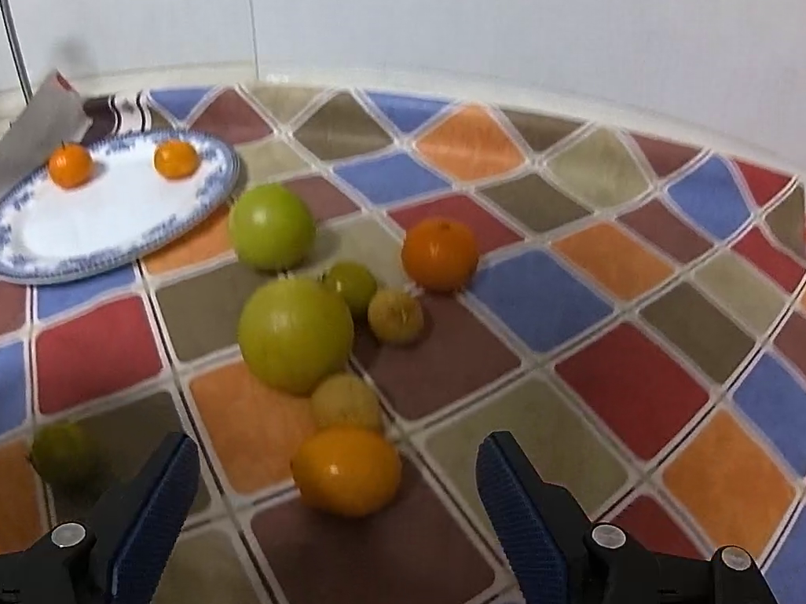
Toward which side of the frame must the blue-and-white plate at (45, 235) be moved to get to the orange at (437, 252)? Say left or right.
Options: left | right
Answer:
right
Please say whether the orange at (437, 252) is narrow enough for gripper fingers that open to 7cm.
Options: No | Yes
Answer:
Yes
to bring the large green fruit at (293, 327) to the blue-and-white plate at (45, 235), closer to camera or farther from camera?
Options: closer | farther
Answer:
farther
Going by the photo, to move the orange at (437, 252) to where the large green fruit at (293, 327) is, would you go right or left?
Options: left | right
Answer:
left
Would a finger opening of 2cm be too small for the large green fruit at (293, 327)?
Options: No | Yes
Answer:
Yes
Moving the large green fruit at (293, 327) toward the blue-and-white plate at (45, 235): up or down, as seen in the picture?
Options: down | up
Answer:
up
